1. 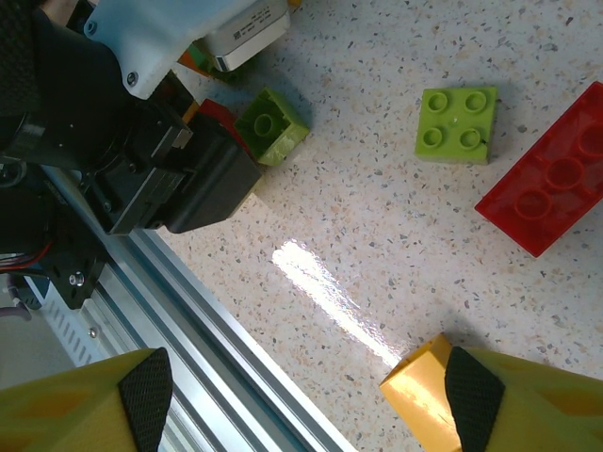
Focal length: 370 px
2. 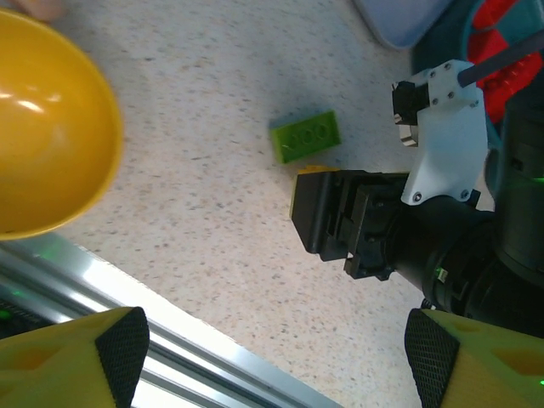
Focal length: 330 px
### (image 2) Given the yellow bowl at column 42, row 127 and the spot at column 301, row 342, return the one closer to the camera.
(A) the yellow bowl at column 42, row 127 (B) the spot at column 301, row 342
(A)

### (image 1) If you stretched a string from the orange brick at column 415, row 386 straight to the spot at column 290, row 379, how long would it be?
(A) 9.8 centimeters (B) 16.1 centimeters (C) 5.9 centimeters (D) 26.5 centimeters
(A)

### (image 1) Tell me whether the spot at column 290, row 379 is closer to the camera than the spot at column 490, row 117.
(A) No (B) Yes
(A)

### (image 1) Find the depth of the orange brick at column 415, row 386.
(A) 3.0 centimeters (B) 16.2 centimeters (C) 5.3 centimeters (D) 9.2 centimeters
(B)

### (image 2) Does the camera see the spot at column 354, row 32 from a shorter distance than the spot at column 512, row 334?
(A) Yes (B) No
(B)

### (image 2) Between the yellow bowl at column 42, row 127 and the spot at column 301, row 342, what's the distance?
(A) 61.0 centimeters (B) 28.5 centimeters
(B)

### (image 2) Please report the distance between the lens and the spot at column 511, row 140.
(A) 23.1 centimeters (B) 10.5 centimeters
(B)

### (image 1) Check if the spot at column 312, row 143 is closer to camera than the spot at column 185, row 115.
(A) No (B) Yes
(A)

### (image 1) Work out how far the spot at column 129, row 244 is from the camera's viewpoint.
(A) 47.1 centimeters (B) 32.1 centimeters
(B)

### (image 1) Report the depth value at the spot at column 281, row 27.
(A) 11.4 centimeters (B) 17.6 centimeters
(B)

